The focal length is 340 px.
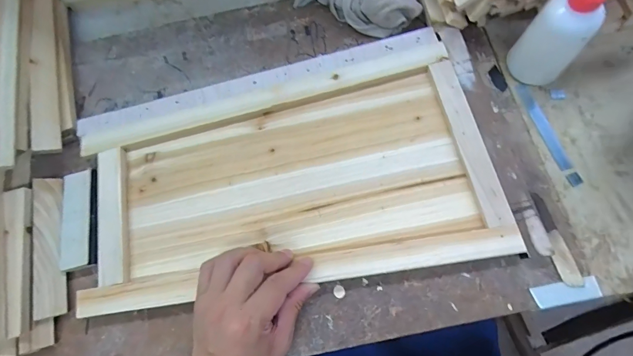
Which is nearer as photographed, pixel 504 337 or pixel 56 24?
pixel 56 24

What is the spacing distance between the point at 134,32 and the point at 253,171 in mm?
291

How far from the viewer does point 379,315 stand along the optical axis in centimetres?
33.7

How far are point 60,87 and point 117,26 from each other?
125 millimetres

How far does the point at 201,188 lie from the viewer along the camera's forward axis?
0.383 m

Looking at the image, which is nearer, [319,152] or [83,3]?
[319,152]

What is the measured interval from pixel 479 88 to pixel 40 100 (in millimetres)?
529

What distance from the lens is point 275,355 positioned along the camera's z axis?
0.296 meters

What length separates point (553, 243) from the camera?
0.344 metres

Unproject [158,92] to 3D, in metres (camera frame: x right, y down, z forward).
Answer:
(-0.209, -0.113, 0.443)

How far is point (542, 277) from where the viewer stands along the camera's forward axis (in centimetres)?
33.6

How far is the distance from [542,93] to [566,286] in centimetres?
22.5

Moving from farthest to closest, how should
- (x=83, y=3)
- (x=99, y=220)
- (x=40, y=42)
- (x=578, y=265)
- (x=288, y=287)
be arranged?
1. (x=83, y=3)
2. (x=40, y=42)
3. (x=99, y=220)
4. (x=578, y=265)
5. (x=288, y=287)

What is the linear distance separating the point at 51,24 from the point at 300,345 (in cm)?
52.9

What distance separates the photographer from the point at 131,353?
34.3 centimetres

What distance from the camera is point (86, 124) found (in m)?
0.412

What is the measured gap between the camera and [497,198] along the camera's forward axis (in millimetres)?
348

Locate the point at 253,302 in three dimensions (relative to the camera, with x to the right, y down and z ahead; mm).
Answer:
(-54, 105, 285)

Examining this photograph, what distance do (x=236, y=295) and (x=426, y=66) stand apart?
1.088ft

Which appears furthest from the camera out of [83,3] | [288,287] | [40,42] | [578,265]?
[83,3]

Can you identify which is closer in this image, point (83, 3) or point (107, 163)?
point (107, 163)

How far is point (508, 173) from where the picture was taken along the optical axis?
1.169 ft

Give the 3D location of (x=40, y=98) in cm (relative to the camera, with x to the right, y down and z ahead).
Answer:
(-33.6, -9.7, 40.9)
